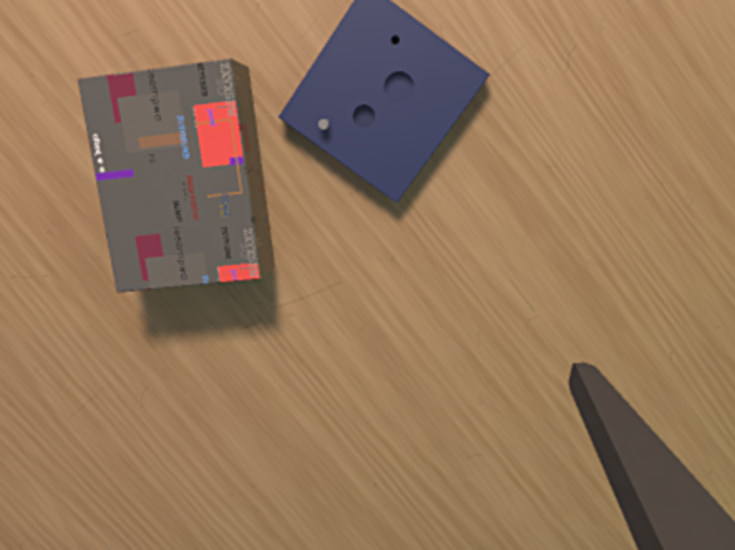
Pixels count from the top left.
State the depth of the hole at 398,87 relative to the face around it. About 0.4cm.
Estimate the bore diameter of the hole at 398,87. About 1.5cm.
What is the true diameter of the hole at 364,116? About 1.1cm.
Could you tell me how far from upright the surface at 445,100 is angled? About 90 degrees.
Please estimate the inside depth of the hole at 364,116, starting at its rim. About 0.5cm.
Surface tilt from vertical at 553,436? About 90 degrees.
